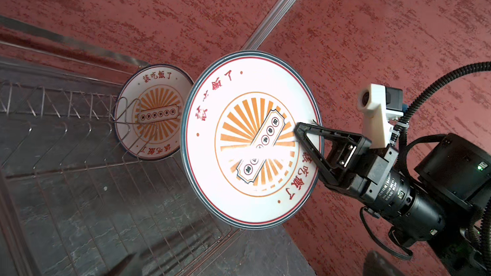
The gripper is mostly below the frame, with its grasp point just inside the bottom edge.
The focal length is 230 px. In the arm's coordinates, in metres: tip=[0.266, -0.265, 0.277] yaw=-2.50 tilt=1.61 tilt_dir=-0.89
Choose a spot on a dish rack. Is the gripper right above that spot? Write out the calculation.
Dish rack: at (87, 205)
Going straight down, the gripper lands: below the image
Error right in the image ≈ -0.091 m
Error up in the image ≈ 0.202 m
Image right, in the arm's axes = (cos(yaw), sin(yaw)) = (cos(-2.50), sin(-2.50)) = (-0.801, -0.598)
Image up, in the arm's axes = (-sin(yaw), cos(yaw)) = (0.598, -0.801)
Move = error right × image right + error up × image up = -0.091 × (-0.801, -0.598) + 0.202 × (0.598, -0.801) = (0.194, -0.107) m
New position = tip + move = (0.266, -0.265) + (0.194, -0.107) = (0.460, -0.372) m
Length of the move = √(0.194² + (-0.107)²) = 0.222 m
Lined up (within 0.02 m)? 0.222 ≥ 0.02, so no
